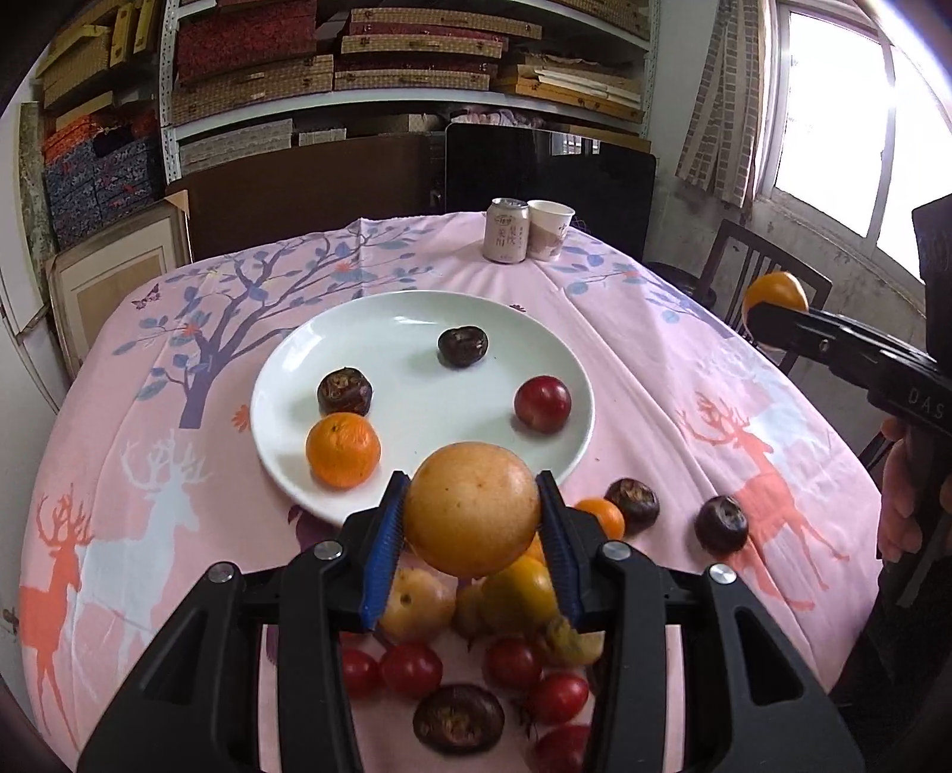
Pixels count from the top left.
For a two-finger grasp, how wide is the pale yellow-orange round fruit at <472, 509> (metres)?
0.040

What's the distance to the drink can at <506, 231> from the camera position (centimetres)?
48.5

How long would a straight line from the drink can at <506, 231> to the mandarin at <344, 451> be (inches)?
16.0

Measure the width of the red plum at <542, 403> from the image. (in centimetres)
4.2

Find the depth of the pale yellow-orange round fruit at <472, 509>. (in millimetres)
95

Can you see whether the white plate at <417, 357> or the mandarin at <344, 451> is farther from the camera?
white plate

